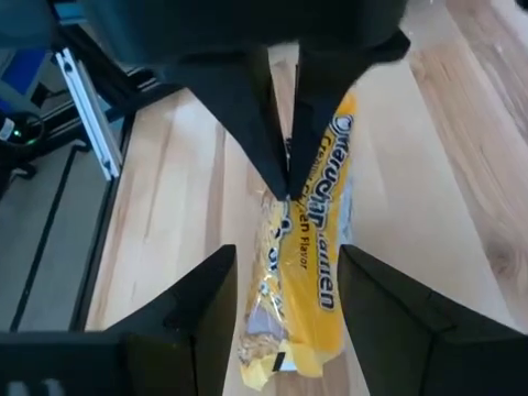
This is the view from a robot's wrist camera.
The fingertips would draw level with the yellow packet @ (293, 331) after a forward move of 1.7 centimeters.
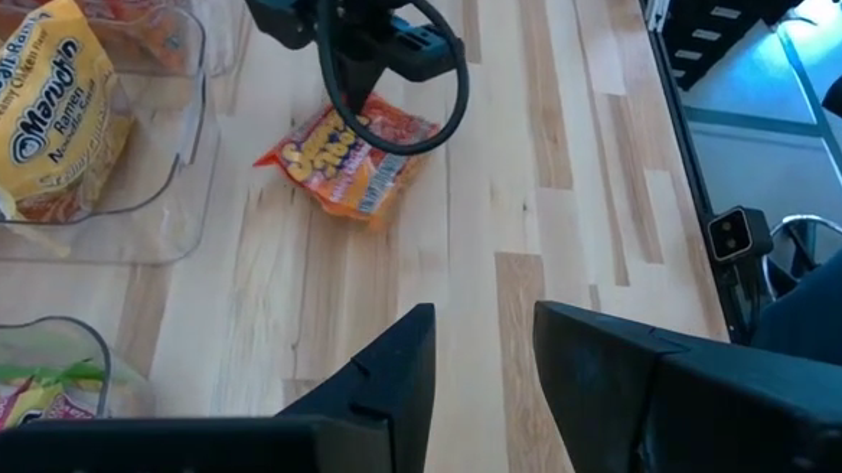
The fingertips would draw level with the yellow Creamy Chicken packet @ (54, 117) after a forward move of 20.3 centimeters.
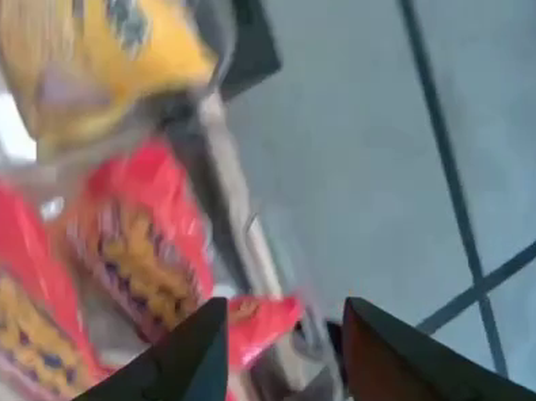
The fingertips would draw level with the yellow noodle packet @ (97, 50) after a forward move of 10.6 centimeters.
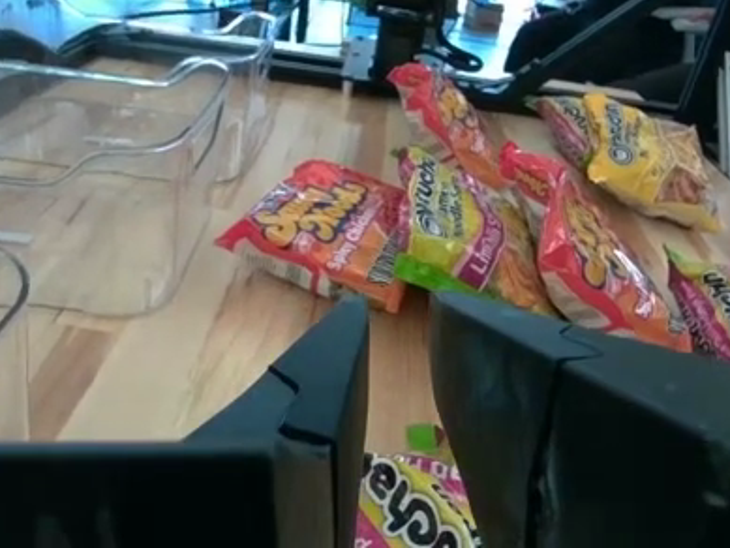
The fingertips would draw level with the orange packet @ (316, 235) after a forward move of 26.1 centimeters.
